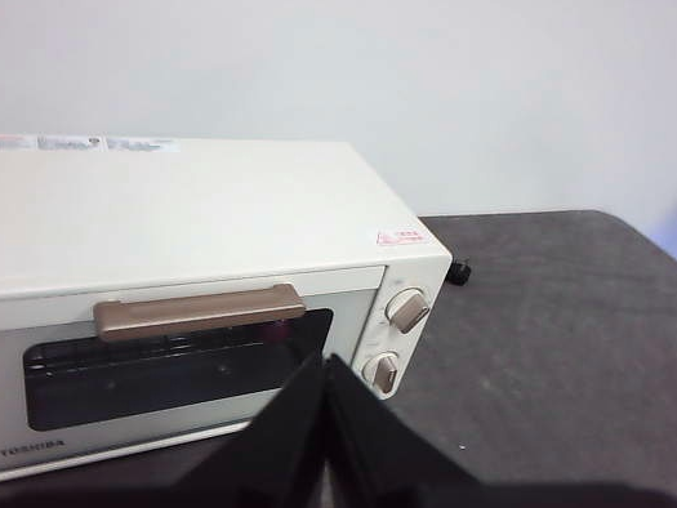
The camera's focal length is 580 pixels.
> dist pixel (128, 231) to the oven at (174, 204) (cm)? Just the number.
5.2
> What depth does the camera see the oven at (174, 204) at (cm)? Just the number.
44.9
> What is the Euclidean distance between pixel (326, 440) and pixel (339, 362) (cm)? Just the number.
1.6
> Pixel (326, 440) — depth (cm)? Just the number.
11.6
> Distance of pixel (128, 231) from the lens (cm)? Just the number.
40.7
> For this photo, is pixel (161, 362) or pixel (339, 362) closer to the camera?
pixel (339, 362)
